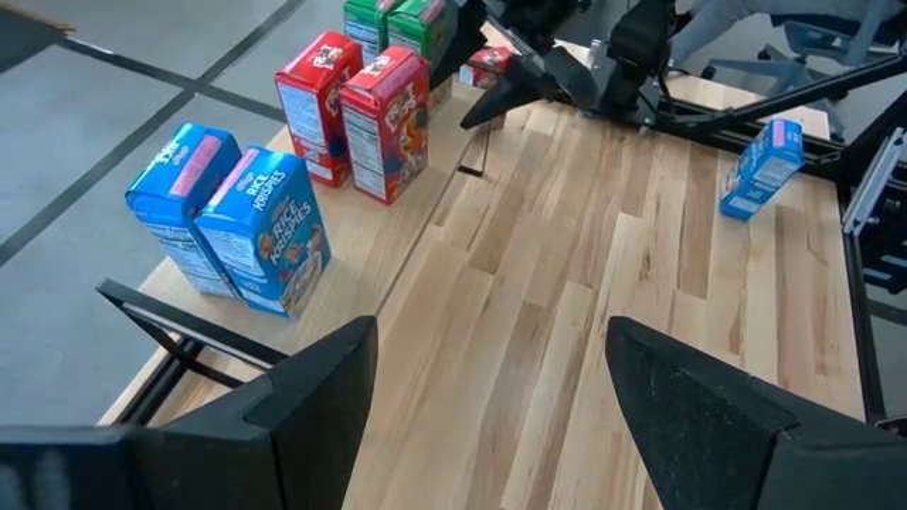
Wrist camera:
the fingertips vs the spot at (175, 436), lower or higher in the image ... Higher.
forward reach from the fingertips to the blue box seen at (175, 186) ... 8in.
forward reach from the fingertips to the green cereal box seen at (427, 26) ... 15in.
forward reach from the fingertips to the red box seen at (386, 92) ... 11in.
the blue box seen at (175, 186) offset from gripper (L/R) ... Left by 8in.
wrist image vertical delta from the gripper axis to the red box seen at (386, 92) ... Up by 2in.
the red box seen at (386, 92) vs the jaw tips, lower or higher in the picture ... Higher.
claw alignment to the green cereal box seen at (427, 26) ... Left by 2in and up by 4in.
